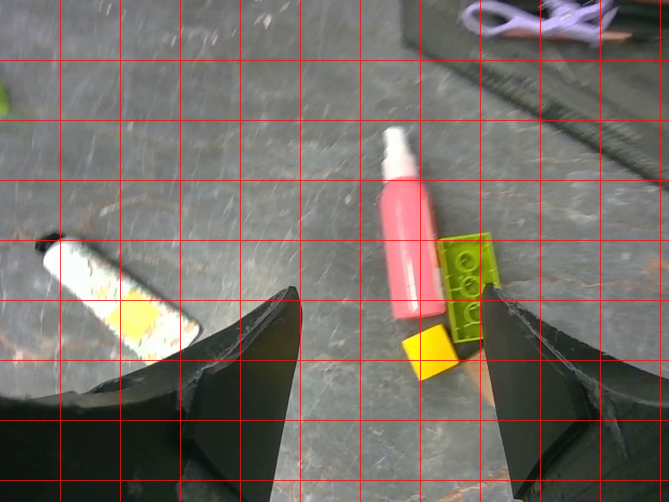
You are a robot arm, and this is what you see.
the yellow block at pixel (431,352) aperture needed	2.7 cm
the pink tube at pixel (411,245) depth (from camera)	27.9 cm
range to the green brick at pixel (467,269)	28.6 cm
